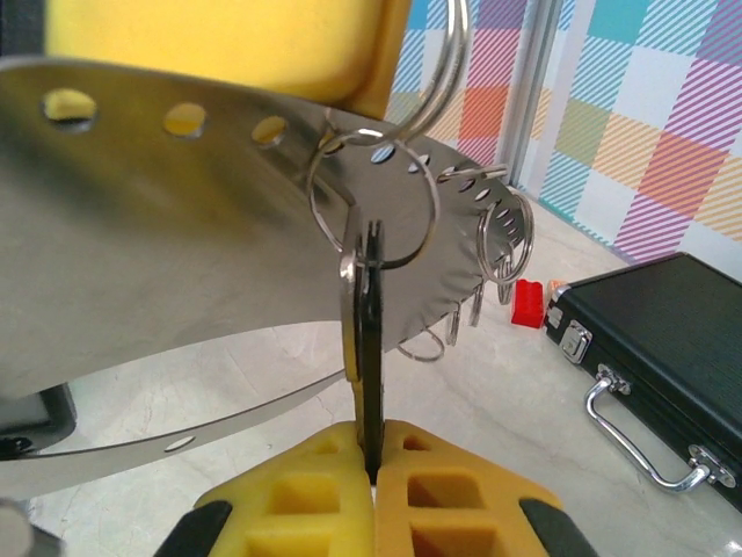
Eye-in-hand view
**Looking at this frame, should the TCP go left to align with the black case @ x=663, y=318?**
No

**find the forward offset of the black case @ x=663, y=318 from the fingertips along the gripper's axis
Use centimetres.**
30.5

